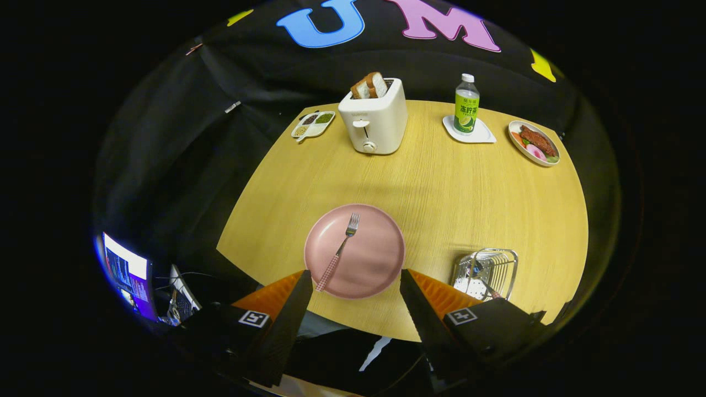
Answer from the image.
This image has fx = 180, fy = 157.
Prompt: By what amount is the point at <238, 147> deeper than the point at <266, 297>?
Response: 79 cm

Prompt: By what amount is the point at <396, 285> deeper than the point at <228, 314>?
Response: 23 cm

Prompt: By what amount is the point at <435, 146> deeper than the point at <490, 307>?
Response: 36 cm

Prompt: For this image, determine the depth of the point at <276, 113>.
Response: 88 cm

Prompt: What distance separates the point at <238, 147> from the point at <228, 314>?
Response: 116 cm

